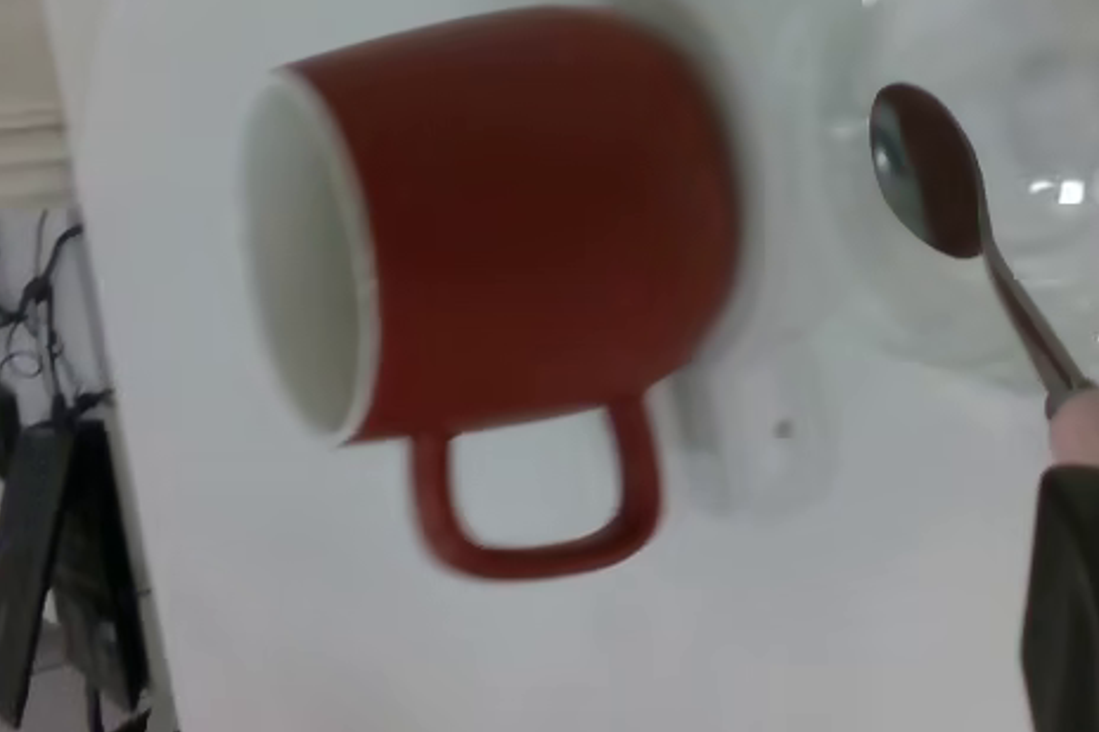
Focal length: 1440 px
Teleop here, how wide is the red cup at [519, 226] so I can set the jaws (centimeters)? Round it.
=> 11 centimeters
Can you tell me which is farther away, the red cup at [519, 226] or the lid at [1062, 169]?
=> the red cup
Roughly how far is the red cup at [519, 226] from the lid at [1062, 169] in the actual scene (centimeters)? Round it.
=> 10 centimeters
